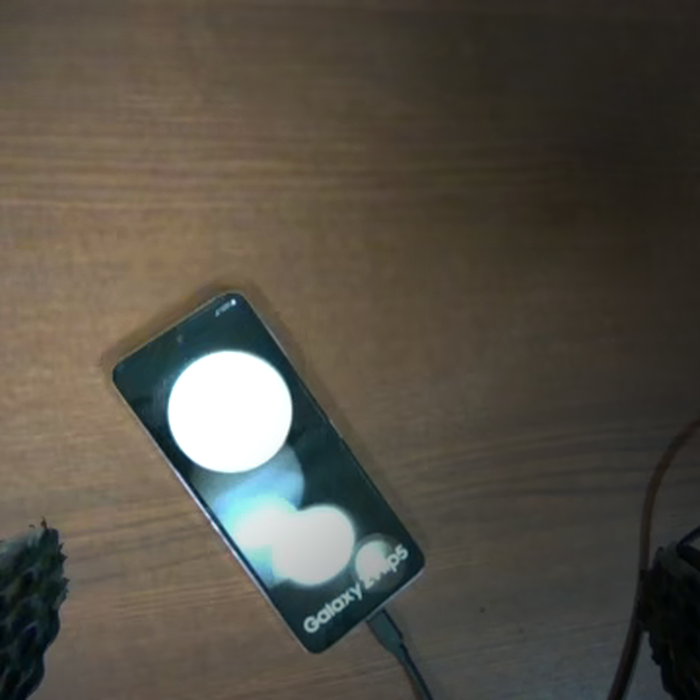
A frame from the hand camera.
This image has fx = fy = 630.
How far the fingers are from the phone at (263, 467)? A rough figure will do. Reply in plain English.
My estimate: 204 millimeters.
